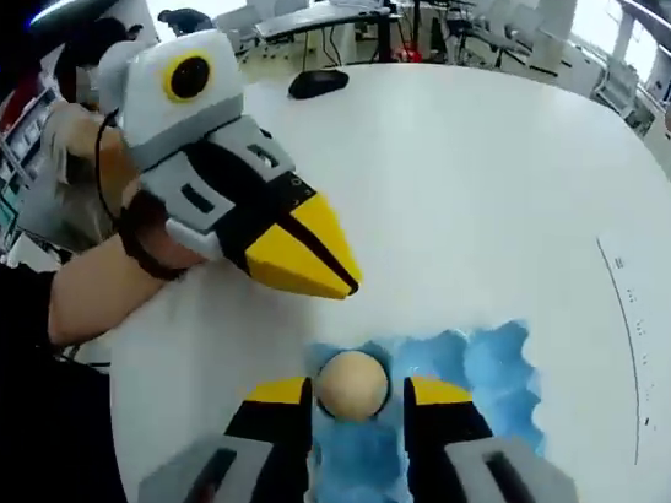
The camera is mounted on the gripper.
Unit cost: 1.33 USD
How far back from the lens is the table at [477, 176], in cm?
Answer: 24.4
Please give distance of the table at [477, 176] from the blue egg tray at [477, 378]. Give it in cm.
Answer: 21.1
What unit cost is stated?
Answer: 1.33 USD
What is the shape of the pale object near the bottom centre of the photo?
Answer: The pale object appears round.
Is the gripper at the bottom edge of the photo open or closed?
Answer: The gripper at the bottom edge is open, with its two fingers apart.
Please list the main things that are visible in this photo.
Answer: The photo shows a white table, a blue egg tray holding an egg, a black computer mouse, yellow-tipped grippers, and a person's arm.
